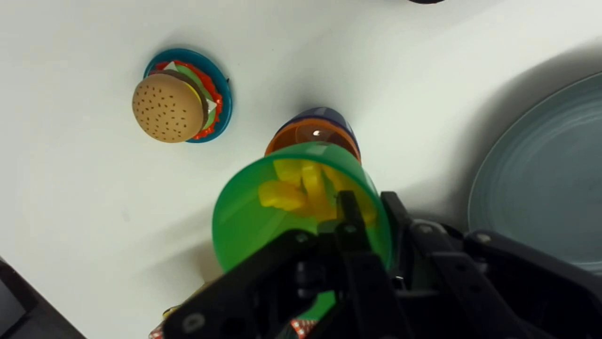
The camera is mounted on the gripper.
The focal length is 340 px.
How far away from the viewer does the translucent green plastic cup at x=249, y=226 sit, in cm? About 18.8 centimetres
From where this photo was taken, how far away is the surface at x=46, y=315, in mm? About 2026 millimetres
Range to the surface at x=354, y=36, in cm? About 31.5 centimetres
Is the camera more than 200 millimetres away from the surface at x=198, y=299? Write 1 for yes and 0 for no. 0
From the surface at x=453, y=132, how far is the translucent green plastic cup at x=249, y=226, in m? About 0.243 metres
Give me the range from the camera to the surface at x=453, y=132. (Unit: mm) About 340 millimetres
